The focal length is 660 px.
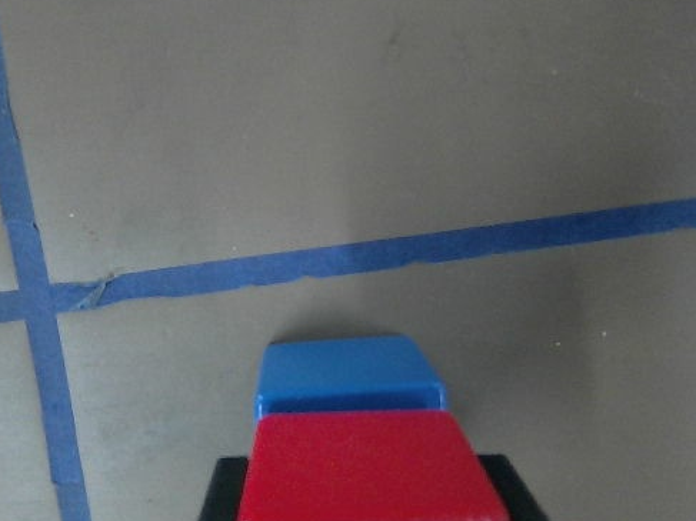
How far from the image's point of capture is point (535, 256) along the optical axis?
21.9 centimetres

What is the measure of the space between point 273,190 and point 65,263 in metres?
0.071

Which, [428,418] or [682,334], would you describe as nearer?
[428,418]

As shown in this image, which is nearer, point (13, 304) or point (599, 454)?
point (13, 304)

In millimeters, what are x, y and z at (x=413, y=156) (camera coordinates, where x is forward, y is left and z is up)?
(211, -21, 33)

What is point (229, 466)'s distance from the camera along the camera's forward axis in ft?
0.468

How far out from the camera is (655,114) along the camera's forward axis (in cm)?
21.4

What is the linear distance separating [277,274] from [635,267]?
11.7 cm

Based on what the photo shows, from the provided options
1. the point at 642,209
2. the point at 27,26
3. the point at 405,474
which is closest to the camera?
the point at 405,474

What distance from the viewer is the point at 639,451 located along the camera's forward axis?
0.231 meters

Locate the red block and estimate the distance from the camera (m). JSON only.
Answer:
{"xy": [366, 496], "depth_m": 0.124}

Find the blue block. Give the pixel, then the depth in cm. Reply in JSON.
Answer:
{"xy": [349, 374], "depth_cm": 18.4}

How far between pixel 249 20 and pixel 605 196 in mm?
126

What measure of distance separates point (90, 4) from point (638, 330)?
20.4cm

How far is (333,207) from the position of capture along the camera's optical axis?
212mm

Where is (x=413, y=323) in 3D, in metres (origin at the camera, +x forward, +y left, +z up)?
(0.219, -0.022, -0.021)

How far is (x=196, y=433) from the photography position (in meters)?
0.220

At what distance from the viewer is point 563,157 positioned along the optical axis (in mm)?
214

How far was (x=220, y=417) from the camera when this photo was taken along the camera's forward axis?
0.220 m
